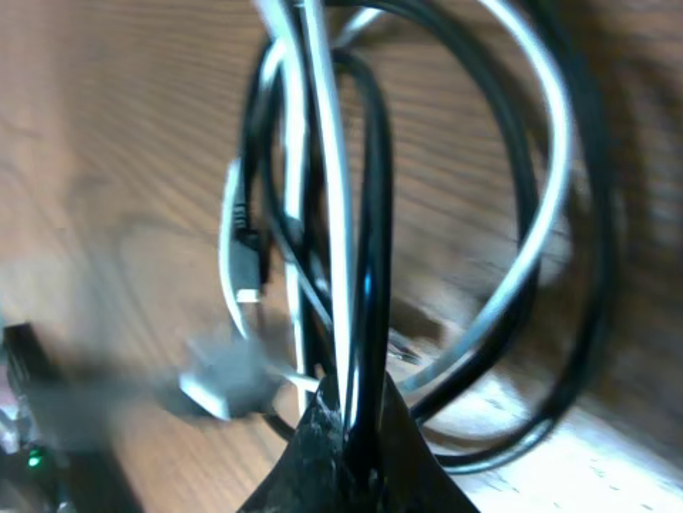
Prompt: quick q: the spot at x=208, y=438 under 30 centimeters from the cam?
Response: yes

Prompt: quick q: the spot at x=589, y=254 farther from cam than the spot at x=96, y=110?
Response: no

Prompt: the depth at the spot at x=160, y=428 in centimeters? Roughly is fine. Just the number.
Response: 25

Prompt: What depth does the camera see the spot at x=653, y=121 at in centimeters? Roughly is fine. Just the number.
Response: 8

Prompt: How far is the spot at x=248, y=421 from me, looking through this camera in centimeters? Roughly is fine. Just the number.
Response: 19

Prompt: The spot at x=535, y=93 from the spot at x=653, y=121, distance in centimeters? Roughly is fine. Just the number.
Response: 2

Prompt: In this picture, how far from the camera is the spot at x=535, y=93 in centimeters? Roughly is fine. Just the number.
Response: 9

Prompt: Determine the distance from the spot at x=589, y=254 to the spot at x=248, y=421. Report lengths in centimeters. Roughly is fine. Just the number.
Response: 15

